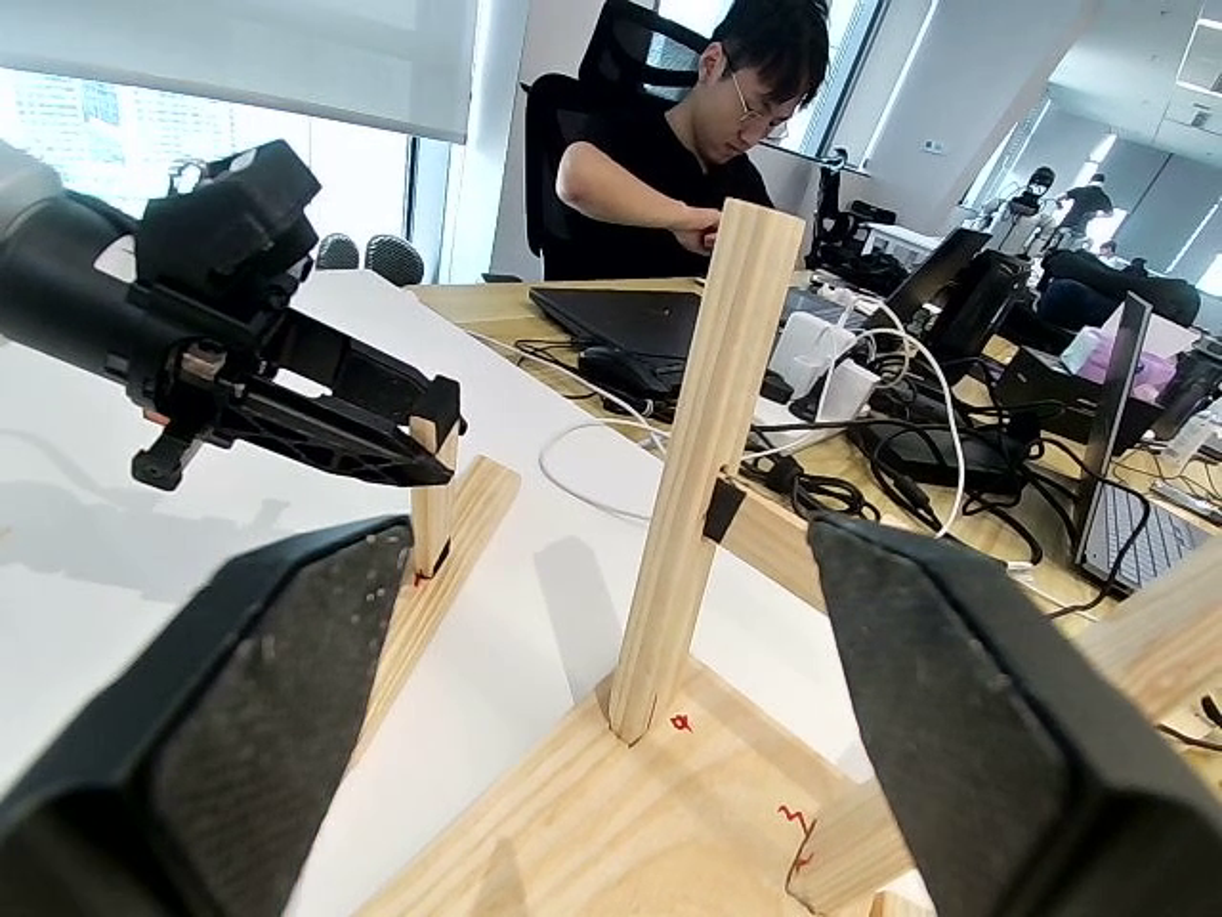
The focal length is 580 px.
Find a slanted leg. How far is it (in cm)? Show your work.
Position in the image: (695, 459)
Opposite edges: (633, 741), (766, 209)
Apparent size = √((766 − 633)² + (741 − 209)²) = 548 px
Real size ≈ 21.1 cm
Depth = focal length × real size ÷ apparent size = 580 × 21.1 ÷ 548 = 22.3 cm
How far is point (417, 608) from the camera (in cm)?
30.6
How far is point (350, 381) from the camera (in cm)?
24.2
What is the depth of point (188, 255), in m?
0.168
